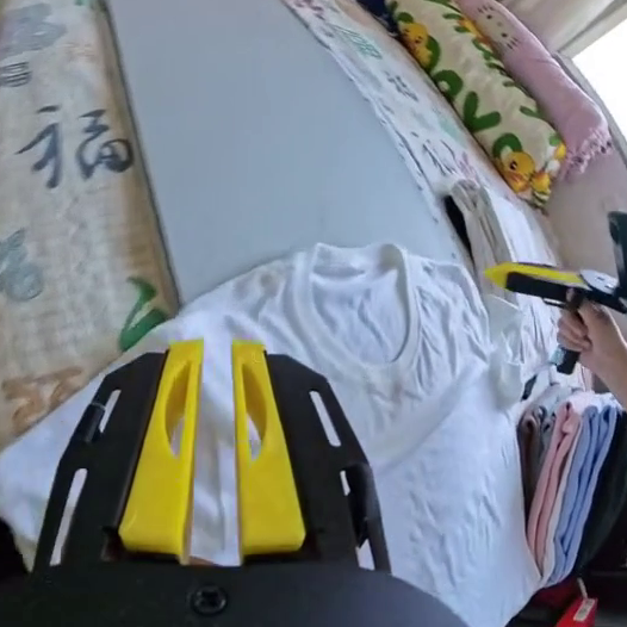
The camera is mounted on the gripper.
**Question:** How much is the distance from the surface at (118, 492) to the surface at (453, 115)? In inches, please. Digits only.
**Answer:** 44.2

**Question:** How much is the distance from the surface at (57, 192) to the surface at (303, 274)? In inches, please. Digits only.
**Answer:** 8.1

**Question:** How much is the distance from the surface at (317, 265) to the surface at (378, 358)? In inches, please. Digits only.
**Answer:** 3.8

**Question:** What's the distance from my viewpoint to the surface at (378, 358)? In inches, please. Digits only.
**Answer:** 11.8

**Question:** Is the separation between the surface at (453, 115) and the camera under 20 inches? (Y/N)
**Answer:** N

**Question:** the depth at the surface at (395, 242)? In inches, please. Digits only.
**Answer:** 15.1

